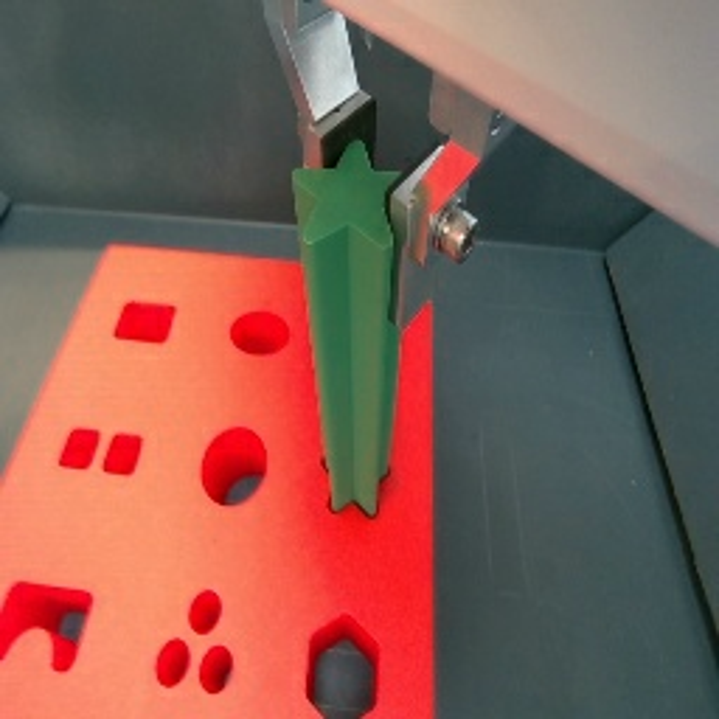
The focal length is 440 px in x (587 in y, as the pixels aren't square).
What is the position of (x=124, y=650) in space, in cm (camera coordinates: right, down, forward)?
(-10.4, 10.0, 19.9)

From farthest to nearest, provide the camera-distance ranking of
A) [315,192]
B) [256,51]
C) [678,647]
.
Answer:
[256,51] → [678,647] → [315,192]

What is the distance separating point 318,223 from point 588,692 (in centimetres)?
25.0

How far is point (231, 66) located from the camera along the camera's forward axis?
1.050 ft

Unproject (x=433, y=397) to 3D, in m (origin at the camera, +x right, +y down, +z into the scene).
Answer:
(0.060, 0.021, 0.321)

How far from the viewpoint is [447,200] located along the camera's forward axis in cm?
11.1

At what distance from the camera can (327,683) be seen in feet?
0.768

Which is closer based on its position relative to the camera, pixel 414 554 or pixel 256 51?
pixel 414 554

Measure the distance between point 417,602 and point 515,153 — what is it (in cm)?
26.9

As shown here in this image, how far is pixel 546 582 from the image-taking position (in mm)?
266

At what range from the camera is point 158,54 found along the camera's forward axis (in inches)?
12.59

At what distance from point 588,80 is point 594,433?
0.969 feet

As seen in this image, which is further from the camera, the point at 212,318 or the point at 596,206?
the point at 596,206

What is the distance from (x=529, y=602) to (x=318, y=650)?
0.419 feet

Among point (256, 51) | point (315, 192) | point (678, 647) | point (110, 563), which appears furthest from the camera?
point (256, 51)

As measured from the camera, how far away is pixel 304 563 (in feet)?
0.719

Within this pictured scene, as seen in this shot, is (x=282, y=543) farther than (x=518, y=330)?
No

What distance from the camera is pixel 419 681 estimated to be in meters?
0.198

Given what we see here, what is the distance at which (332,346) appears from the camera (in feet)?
0.472

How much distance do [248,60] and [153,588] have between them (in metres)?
0.269

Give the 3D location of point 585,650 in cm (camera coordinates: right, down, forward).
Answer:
(13.5, 12.6, 25.0)

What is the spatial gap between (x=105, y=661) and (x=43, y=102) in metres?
0.326

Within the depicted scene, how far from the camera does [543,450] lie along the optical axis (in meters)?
0.305
